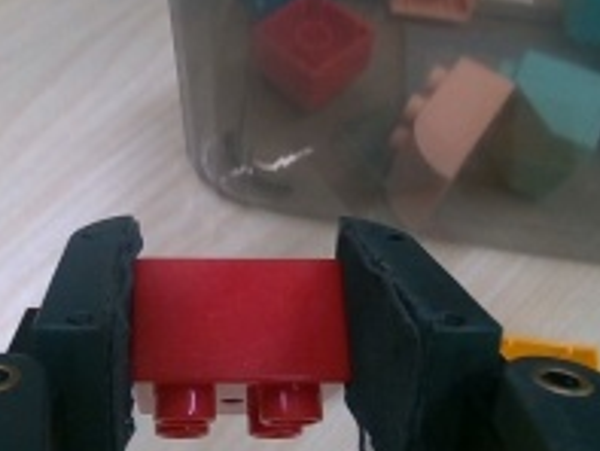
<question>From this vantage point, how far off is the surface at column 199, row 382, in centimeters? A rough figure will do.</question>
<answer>9 centimeters</answer>
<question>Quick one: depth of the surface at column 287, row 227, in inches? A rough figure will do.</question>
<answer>9 inches</answer>
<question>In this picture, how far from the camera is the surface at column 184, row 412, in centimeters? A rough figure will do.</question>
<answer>9 centimeters</answer>
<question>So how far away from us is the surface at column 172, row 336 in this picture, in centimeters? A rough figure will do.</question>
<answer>9 centimeters</answer>
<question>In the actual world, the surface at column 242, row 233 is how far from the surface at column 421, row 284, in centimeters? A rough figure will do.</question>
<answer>14 centimeters</answer>
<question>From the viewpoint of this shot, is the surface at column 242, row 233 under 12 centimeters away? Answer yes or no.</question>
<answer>no</answer>
